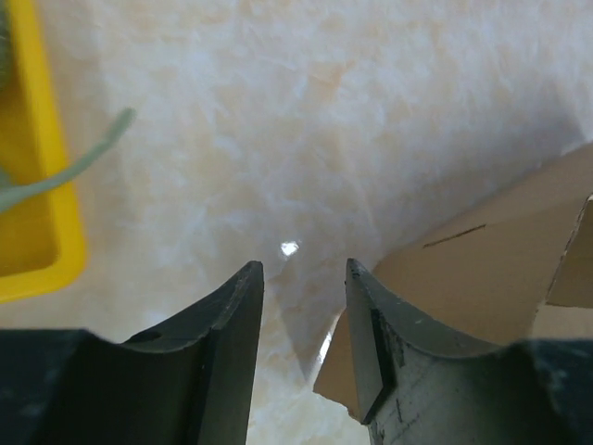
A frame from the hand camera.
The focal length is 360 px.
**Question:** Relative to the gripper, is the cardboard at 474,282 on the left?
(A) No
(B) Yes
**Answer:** (A) No

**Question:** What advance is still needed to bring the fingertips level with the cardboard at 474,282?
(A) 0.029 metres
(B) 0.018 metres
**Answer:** (B) 0.018 metres

